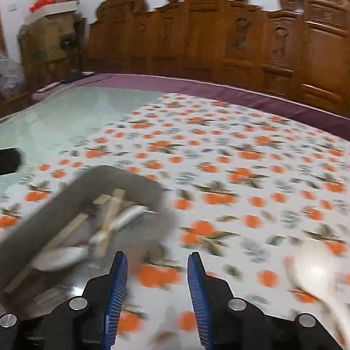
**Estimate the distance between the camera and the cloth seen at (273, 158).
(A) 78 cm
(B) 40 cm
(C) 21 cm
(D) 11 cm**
B

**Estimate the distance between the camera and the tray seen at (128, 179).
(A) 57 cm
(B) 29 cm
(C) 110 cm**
B

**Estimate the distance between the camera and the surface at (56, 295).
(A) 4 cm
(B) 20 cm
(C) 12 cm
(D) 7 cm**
B

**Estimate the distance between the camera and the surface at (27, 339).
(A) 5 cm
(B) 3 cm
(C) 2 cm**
A

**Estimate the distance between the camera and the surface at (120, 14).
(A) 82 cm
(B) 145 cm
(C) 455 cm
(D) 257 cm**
B

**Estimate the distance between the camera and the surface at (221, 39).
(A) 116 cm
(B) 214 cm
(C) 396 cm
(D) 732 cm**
A

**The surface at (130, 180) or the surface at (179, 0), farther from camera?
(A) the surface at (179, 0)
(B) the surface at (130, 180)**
A

